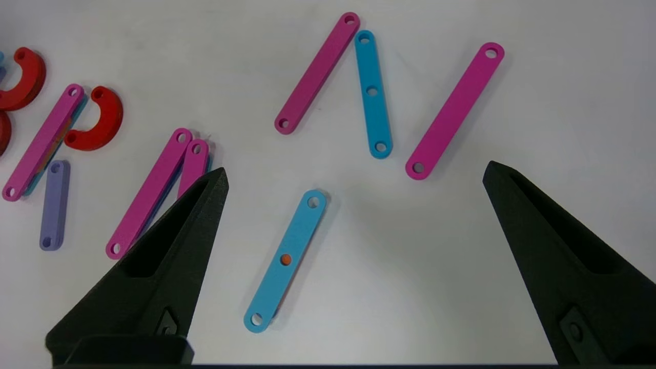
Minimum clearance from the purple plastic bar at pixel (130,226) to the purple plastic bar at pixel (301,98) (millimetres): 77
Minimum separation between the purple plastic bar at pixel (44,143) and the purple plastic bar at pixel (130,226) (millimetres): 112
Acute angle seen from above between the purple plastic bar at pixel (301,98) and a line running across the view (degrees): 58
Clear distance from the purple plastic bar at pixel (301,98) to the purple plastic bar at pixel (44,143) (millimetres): 204
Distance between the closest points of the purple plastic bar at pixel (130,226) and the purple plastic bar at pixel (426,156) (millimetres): 189
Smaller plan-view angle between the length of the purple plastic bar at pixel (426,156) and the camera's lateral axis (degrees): 56
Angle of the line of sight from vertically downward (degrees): 15
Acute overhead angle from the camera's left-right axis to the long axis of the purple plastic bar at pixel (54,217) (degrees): 88
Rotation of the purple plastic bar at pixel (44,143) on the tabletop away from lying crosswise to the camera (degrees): 64
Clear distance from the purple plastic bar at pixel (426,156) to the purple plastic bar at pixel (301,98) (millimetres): 97
